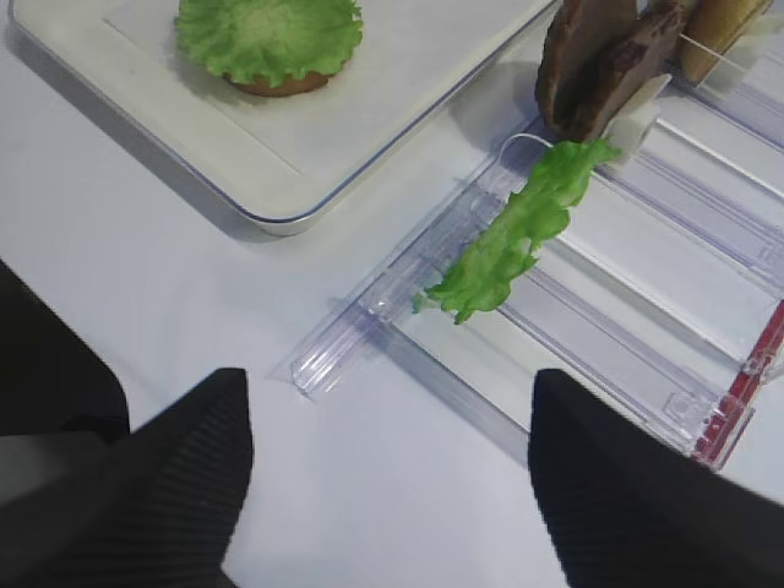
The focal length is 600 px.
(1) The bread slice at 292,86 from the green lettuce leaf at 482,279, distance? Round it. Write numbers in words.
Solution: Twenty centimetres.
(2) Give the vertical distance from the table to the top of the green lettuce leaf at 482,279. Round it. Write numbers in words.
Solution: Eleven centimetres.
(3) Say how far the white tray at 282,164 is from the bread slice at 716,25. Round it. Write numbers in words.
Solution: Twenty-six centimetres.
